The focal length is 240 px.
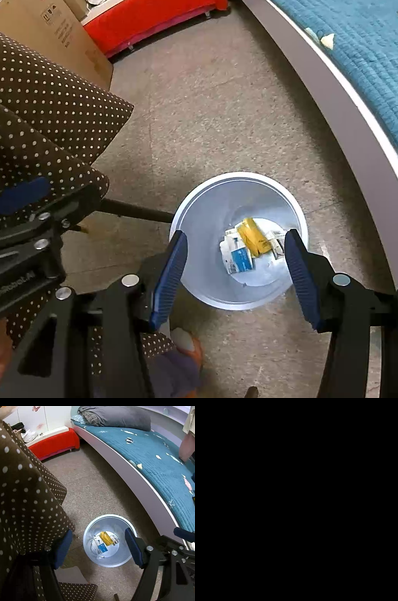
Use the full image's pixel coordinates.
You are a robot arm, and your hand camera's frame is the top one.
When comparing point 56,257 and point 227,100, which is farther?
point 227,100

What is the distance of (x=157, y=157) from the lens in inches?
33.35

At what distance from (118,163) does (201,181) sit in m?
0.393

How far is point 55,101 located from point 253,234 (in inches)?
19.84

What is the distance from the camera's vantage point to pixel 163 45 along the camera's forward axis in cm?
111.2

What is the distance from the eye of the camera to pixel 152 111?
0.943 m

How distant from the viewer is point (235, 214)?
0.603m

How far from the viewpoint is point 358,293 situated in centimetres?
6.4

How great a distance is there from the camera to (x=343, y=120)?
302 millimetres

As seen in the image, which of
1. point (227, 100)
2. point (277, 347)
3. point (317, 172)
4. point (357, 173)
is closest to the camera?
point (357, 173)

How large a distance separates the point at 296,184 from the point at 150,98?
0.734 metres

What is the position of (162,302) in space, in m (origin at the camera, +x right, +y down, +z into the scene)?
(-0.015, 0.038, 0.081)

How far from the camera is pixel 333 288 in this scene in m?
0.071

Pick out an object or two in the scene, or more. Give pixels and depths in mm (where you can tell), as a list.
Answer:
- blue-and-white carton [240, 257]: 580 mm
- cardboard box [43, 28]
- crumpled yellow wrapper [252, 240]: 568 mm

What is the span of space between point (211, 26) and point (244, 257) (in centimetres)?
117.8

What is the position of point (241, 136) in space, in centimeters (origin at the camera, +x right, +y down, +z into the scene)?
(13.7, -20.4, 74.4)

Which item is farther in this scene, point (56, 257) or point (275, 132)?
point (275, 132)

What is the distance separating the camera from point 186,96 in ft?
2.946
